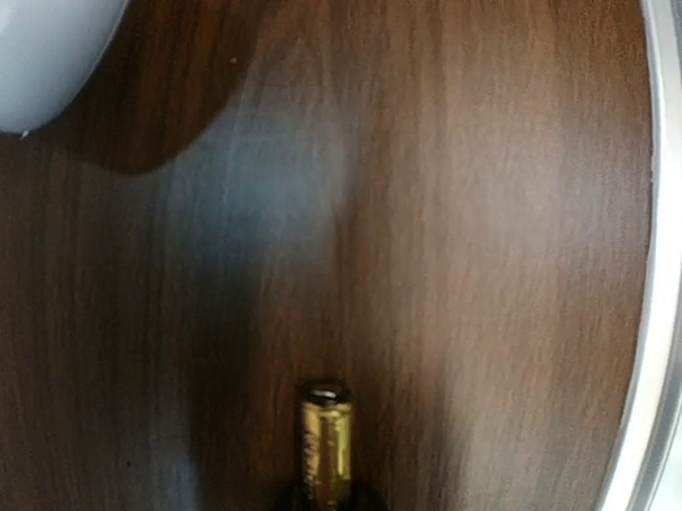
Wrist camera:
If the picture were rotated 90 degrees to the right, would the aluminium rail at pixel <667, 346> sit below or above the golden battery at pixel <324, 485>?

below

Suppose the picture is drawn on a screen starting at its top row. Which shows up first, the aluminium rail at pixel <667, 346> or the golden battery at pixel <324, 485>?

the aluminium rail

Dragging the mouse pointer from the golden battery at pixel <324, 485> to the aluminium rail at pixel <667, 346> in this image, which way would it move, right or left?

right

